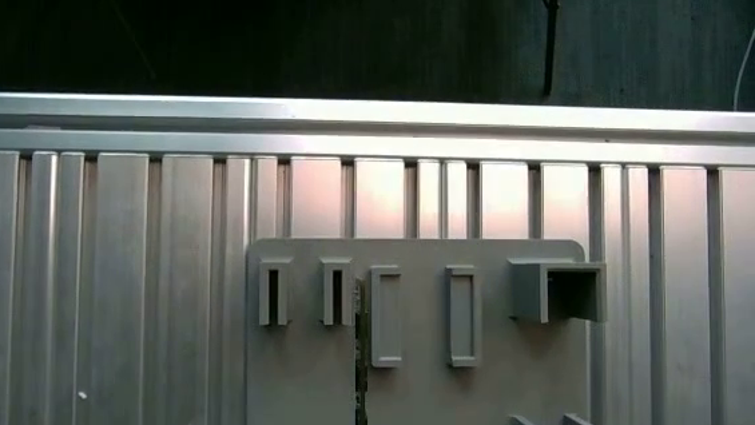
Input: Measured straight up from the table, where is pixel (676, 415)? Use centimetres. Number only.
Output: 0.0
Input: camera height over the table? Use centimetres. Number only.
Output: 32.7
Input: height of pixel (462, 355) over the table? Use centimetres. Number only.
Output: 1.6
